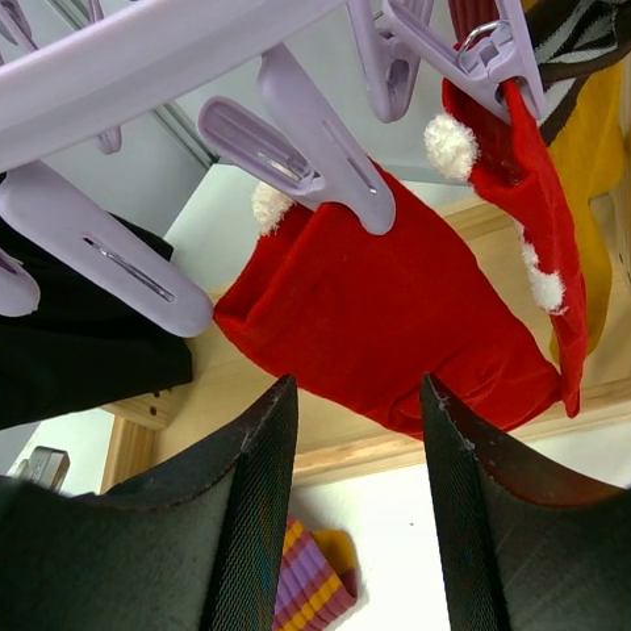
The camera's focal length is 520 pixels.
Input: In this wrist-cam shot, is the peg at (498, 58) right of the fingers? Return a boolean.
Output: true
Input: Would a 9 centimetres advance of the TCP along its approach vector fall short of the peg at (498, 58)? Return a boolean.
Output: false
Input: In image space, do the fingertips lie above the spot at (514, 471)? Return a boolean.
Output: true
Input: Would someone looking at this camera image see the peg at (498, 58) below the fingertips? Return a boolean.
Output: false
